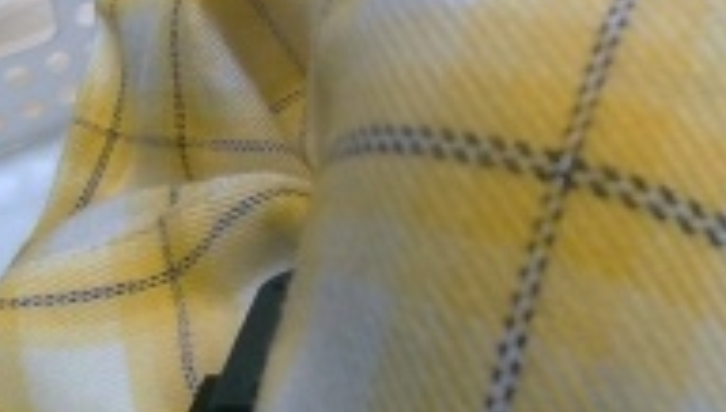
the cloth located at 569,292 distance from lens:
0.053m
point 504,345 distance from lens:
0.054m
which farther point 35,47 or point 24,357:
point 35,47
viewer distance to point 54,32:
0.281m
